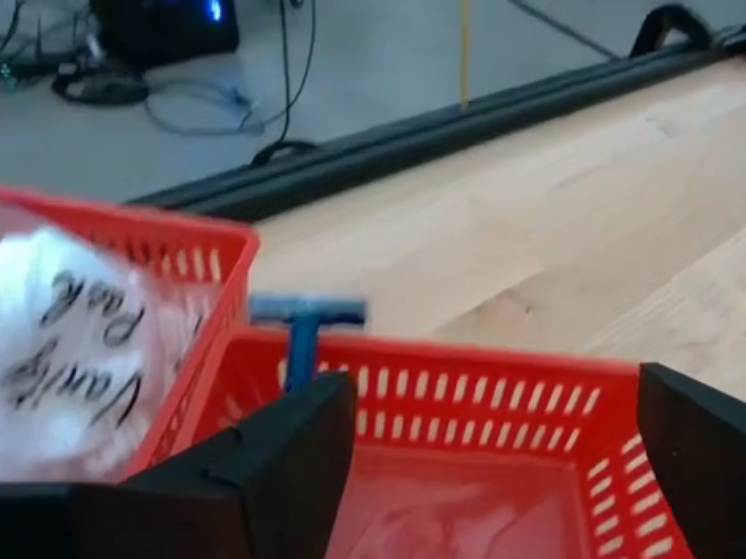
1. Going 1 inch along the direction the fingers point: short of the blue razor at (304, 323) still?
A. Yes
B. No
A
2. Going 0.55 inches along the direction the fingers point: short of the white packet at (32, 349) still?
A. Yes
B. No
A
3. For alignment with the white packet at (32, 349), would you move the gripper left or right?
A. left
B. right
A
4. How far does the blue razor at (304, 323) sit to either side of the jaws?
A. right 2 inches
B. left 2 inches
B
